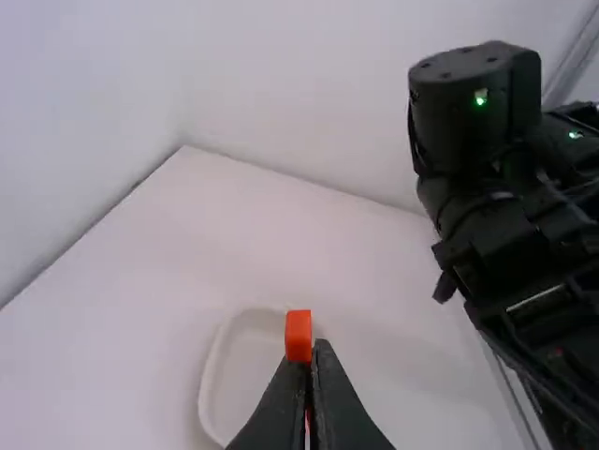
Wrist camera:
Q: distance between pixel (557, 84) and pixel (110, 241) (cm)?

92.7 cm

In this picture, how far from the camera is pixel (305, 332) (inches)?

3.1 in

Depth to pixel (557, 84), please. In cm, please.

77.5 cm

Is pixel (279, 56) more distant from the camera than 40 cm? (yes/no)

yes

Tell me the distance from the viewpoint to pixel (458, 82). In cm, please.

19.8 cm

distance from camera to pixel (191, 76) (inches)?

33.9 in

